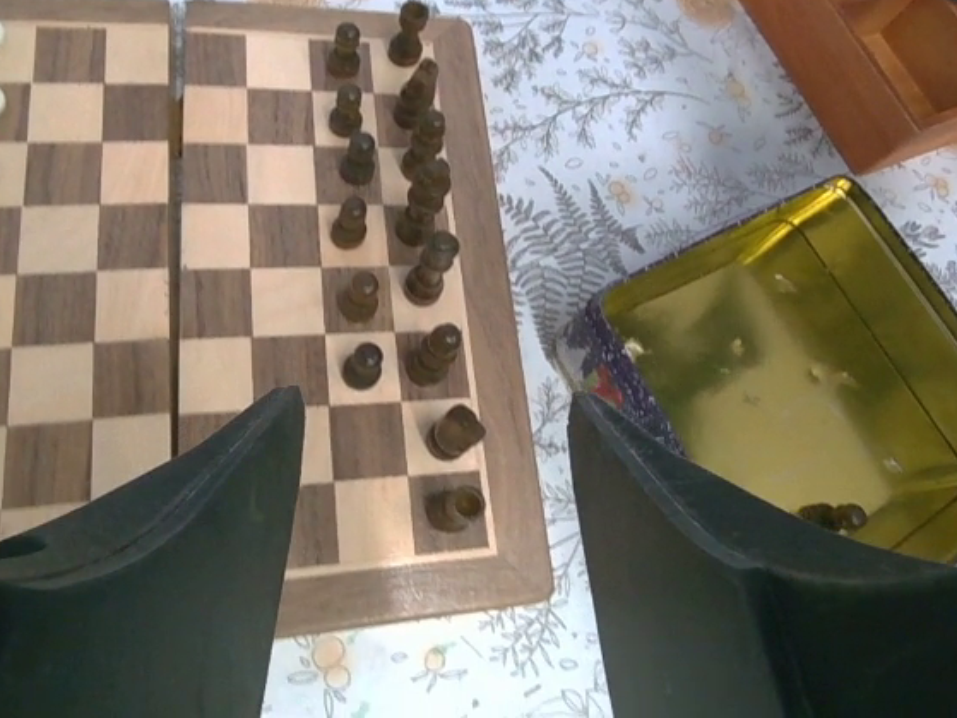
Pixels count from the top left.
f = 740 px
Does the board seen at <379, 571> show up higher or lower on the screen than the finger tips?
Lower.
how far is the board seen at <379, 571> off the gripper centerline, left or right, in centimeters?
Left by 2.5 cm.
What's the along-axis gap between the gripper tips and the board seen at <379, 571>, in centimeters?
2.4 cm.
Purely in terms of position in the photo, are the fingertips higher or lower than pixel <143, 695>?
Higher.
